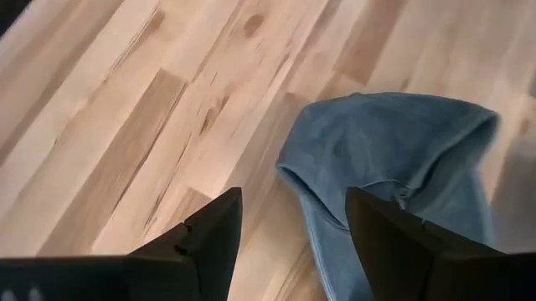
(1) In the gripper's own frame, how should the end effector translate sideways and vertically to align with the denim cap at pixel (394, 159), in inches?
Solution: right 4.6 / down 2.1
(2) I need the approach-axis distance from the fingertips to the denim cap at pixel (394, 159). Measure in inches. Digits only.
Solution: 6.6
